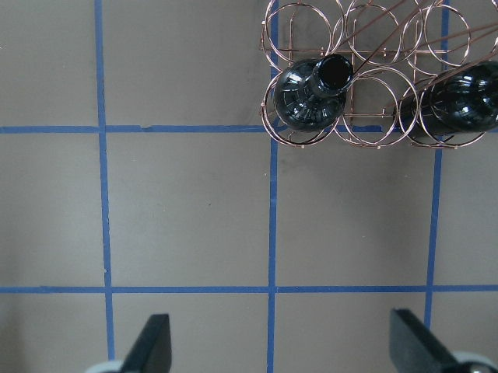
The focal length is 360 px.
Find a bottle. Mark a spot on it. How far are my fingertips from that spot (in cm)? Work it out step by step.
Where the fingertips would meet: pixel (278, 318), depth ≈ 16.0 cm
Bottle: pixel (312, 87), depth ≈ 28.8 cm
Ahead = object depth - fingertip depth = 28.8 - 16.0 = 12.8 cm
Right of the fingertips ≈ 3.6 cm
Down from the fingertips ≈ -13.7 cm
Distance = √(ahead² + right² + down²) = √(12.8² + 3.6² + (-13.7)²) = 19.1 cm
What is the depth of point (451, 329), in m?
0.551
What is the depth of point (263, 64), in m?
0.503
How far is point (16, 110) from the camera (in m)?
0.507
